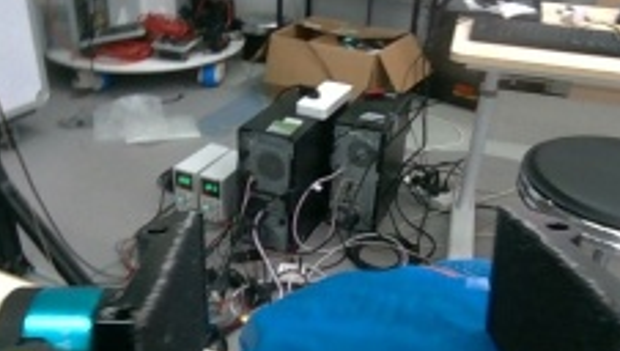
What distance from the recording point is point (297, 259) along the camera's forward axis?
162.8 centimetres

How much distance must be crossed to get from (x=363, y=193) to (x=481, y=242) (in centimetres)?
38.9

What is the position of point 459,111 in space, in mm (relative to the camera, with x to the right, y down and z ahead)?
(666, -283, 2729)

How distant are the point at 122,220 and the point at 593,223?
55.84 inches

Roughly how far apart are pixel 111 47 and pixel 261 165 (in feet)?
4.998

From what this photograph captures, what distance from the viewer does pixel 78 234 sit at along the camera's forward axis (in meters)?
1.769

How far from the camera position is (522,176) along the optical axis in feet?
3.118

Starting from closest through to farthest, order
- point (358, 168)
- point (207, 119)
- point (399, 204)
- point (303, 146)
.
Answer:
point (303, 146) → point (358, 168) → point (399, 204) → point (207, 119)

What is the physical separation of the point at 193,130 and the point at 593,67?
161.1cm

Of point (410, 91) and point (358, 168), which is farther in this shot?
point (410, 91)

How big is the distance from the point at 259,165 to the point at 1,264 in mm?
700

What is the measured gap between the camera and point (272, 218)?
164.3 cm

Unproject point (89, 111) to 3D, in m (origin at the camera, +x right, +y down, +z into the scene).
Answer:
(-0.962, -0.279, 2.600)

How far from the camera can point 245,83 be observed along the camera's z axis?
2951mm

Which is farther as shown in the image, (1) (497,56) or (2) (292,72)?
(2) (292,72)

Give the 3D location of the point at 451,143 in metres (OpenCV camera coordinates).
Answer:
(0.558, -0.121, 2.410)

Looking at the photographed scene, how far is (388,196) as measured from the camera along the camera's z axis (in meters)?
1.830

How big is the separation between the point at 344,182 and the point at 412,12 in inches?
57.08

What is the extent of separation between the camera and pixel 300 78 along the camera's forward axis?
2.610m

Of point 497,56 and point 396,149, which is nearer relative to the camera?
point 497,56

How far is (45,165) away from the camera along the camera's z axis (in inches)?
84.02

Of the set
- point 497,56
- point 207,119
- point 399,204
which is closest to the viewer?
point 497,56

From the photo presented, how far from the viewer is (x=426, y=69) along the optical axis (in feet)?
8.873
